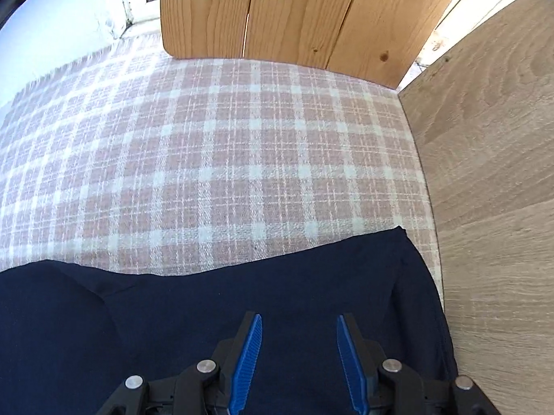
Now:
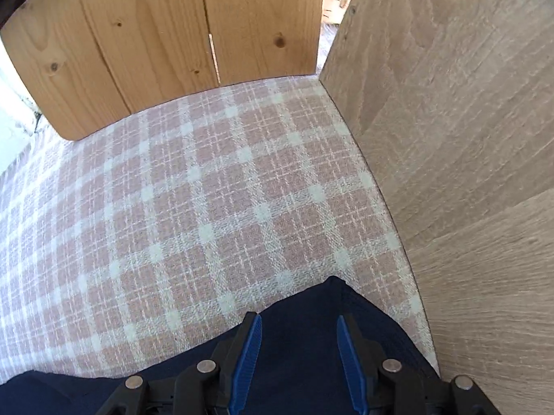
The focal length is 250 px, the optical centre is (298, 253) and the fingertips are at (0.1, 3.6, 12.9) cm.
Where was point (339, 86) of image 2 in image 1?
[415, 106]
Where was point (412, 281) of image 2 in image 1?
[438, 255]
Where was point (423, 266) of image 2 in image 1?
[450, 244]
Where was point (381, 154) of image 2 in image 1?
[436, 162]
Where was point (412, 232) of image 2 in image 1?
[446, 219]
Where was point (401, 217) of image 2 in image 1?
[440, 207]
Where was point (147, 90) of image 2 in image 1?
[269, 46]
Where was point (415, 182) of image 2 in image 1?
[457, 185]
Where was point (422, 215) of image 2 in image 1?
[457, 207]
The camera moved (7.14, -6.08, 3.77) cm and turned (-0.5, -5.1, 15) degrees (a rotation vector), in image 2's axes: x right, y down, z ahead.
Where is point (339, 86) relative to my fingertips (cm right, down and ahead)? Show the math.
Same point in image 1: (415, 106)
Lens distortion: too large to triangulate
Estimated depth ≈ 18.4 cm
Right of the camera ≈ 3.7 cm
Down from the camera ≈ -14.9 cm
From the fingertips = (right, down, depth) − fingertips = (3.7, -14.9, 18.4) − (0.1, 3.6, 12.9) = (3.6, -18.5, 5.5) cm
Between the fingers? no
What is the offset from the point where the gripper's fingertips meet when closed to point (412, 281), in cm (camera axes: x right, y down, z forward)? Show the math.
Same point in image 1: (438, 255)
Lens distortion: too large to triangulate
Estimated depth ≈ 17.5 cm
Right of the camera ≈ 8.7 cm
Down from the camera ≈ 2.1 cm
From the fingertips = (right, down, depth) − fingertips = (8.7, 2.1, 17.5) − (0.1, 3.6, 12.9) = (8.6, -1.5, 4.6) cm
Between the fingers? no
